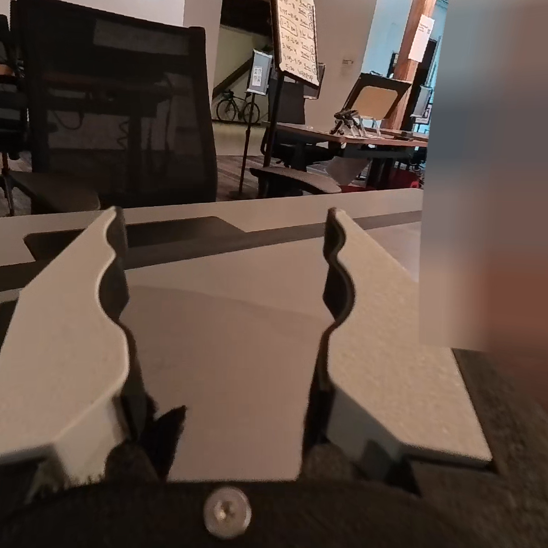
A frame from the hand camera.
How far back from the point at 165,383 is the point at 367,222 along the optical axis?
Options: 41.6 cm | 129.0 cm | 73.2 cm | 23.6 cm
41.6 cm

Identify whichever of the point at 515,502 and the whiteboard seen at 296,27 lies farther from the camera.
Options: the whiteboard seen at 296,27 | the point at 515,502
the whiteboard seen at 296,27

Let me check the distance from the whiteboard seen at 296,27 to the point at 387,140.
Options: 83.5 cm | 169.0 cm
169.0 cm

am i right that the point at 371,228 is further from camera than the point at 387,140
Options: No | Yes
No

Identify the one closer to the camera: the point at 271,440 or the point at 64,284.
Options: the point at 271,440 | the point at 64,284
the point at 64,284

